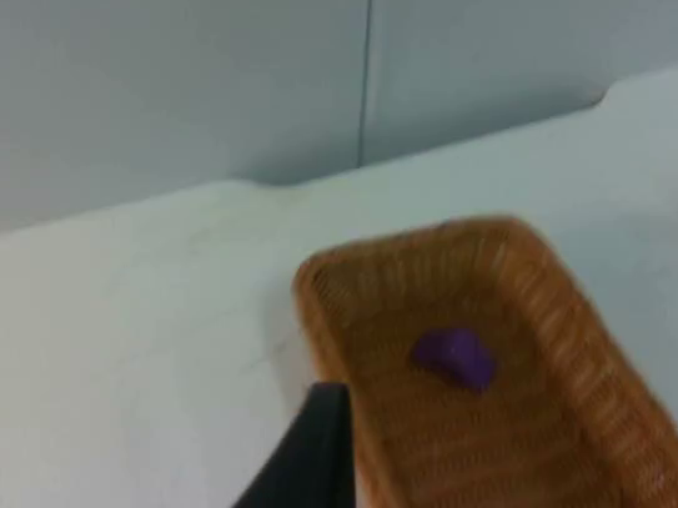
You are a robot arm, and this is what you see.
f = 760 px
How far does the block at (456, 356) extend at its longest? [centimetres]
Approximately 6cm
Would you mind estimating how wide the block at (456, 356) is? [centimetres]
Approximately 4cm
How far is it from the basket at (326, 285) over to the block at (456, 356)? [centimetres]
Approximately 11cm
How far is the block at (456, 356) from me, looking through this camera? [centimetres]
Approximately 55cm
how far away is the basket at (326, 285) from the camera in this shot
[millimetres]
Approximately 571mm
